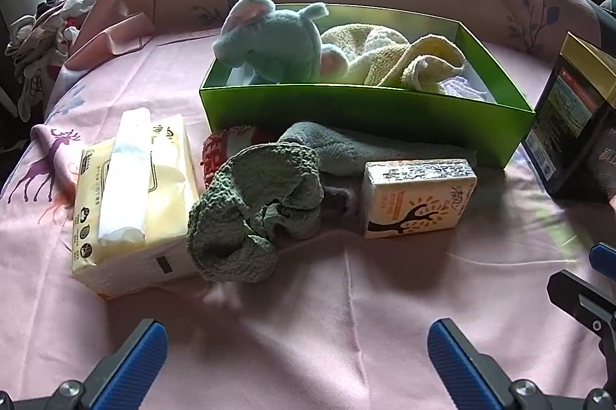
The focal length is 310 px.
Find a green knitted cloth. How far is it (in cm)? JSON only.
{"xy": [248, 208], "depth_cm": 16.9}
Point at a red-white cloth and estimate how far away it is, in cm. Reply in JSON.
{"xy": [224, 144], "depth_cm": 21.3}
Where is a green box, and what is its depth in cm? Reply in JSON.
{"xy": [365, 111], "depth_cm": 21.5}
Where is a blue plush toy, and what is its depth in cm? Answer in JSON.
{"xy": [269, 39], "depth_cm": 20.7}
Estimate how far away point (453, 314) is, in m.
0.181
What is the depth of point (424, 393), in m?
0.155
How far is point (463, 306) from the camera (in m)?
0.184
